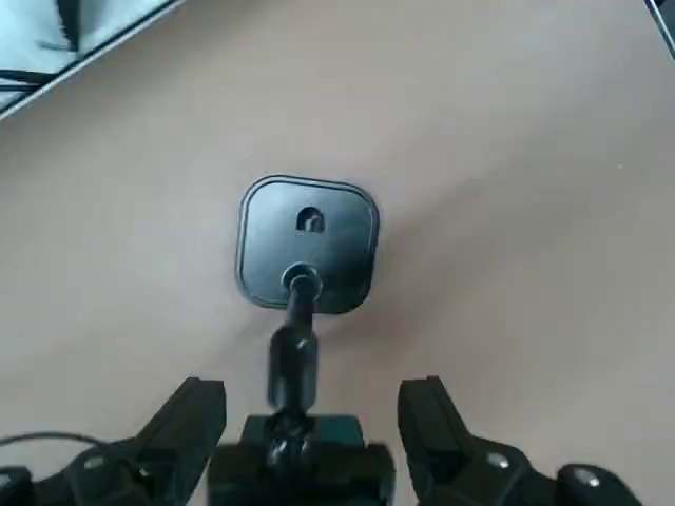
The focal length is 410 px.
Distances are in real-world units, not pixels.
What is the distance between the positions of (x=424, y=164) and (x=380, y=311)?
0.479 feet

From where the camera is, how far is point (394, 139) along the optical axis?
38.1 cm

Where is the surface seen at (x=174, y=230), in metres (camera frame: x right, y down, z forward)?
(-0.153, -0.025, 0.375)

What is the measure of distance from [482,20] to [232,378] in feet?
1.352

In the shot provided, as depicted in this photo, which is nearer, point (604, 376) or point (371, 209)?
point (371, 209)

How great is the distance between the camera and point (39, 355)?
1.240ft

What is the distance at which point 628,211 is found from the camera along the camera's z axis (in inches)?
15.88

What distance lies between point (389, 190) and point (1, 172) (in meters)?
0.349

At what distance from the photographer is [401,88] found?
37.6 centimetres

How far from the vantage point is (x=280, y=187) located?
1.181 feet

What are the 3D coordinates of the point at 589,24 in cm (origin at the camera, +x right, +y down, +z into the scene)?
(23.4, -22.0, 38.2)

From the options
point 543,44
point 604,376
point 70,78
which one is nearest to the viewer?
point 70,78

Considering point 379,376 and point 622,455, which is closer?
point 379,376

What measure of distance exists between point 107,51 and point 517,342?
471 mm

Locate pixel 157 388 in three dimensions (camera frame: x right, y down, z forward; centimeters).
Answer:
(-17.6, 12.6, 38.9)

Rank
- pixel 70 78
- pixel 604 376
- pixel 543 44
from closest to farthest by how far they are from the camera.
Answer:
pixel 70 78
pixel 543 44
pixel 604 376

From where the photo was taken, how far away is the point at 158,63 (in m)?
0.360

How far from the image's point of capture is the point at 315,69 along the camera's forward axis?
36.9cm

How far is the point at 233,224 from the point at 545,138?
1.012ft

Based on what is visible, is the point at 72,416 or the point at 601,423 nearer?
the point at 72,416

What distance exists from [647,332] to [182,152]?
494 millimetres

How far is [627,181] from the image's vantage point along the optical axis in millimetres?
400

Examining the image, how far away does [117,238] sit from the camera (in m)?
0.372
